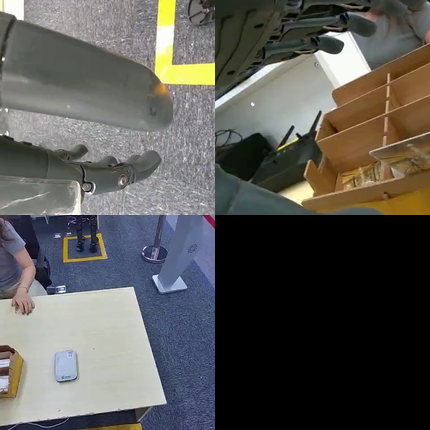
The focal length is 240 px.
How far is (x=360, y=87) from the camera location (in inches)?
11.29

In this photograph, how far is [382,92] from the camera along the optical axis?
0.805 ft

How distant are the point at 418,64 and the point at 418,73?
0.082 feet

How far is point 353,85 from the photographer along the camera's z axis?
0.29 meters

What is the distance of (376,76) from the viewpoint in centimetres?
27.5

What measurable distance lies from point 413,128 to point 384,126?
3.1 centimetres

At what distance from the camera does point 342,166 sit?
0.832ft

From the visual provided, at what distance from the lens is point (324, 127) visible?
0.27 metres

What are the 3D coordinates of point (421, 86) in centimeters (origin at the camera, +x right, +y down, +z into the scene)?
(10.2, -2.2, 23.4)

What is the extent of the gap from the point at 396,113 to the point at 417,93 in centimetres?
4.4

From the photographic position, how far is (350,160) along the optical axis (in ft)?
0.81

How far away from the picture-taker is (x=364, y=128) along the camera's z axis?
227 mm

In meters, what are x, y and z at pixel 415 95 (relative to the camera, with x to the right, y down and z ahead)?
(0.098, -0.013, 0.239)

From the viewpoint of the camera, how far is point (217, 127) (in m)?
0.66

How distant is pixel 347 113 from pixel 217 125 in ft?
1.59

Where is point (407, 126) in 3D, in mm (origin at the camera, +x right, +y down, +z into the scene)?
(81, 18, 216)
